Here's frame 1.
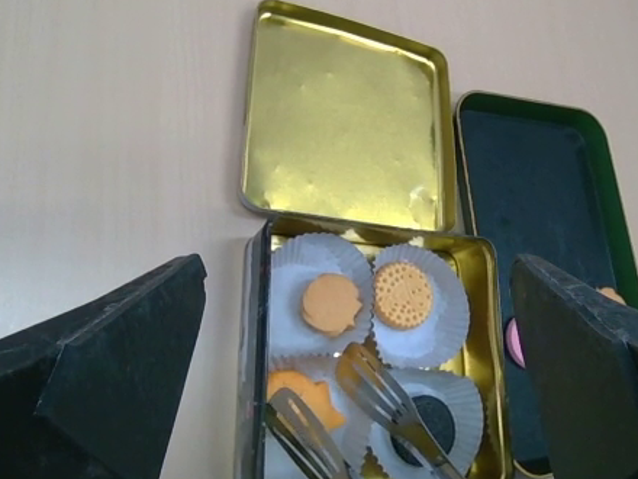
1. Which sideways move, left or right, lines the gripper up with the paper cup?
right
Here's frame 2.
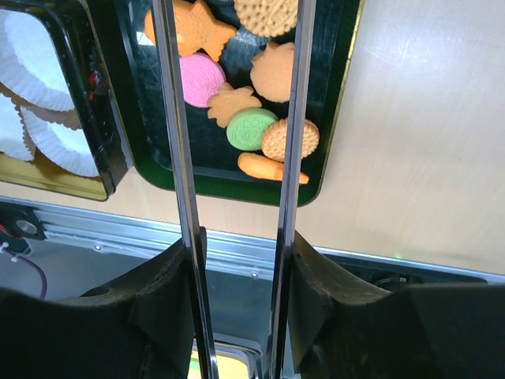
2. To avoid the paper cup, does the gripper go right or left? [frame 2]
right
